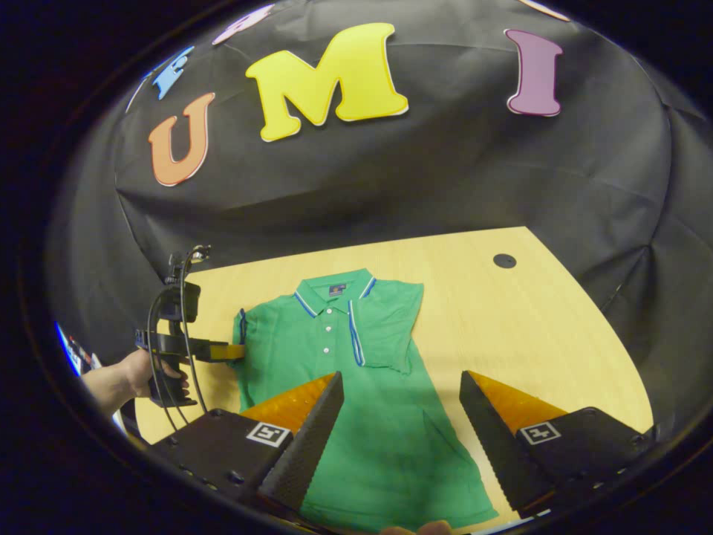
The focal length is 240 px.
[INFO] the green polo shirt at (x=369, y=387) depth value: 29.3 centimetres.
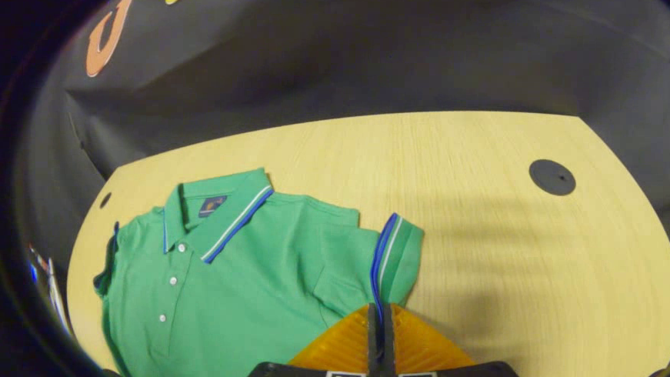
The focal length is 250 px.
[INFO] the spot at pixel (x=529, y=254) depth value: 13.5 centimetres.
